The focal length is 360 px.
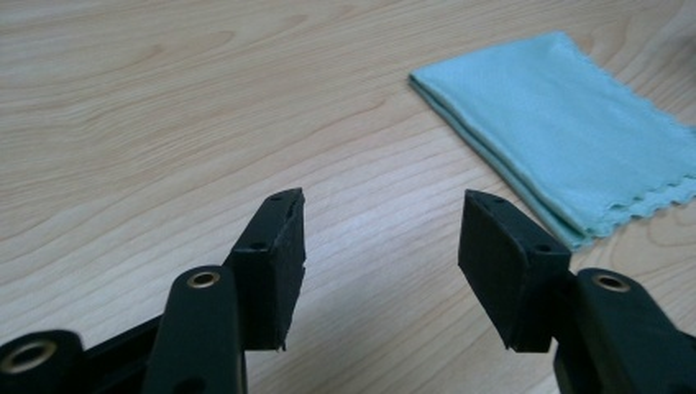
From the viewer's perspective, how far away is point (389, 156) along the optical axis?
0.560 feet

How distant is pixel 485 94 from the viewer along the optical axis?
0.20 m

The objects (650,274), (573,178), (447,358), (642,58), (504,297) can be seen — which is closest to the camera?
(504,297)

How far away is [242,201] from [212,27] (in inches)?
5.27

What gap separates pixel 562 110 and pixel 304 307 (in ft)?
0.59

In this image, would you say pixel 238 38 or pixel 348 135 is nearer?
pixel 348 135

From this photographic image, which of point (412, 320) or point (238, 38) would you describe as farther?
point (238, 38)

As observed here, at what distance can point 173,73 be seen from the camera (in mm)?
191

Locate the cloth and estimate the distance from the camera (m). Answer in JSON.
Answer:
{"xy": [575, 140], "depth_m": 0.189}

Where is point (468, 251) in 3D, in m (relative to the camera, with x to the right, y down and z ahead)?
(0.031, 0.014, 0.092)

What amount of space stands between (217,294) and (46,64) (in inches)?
7.90

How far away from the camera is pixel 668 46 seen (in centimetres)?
26.1

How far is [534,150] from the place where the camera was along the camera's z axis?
0.594 feet

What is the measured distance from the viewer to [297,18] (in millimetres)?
233

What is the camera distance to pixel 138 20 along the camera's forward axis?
8.45 inches

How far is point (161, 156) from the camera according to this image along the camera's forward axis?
157 mm

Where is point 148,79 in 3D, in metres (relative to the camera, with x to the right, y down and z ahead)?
(-0.105, -0.062, 0.186)
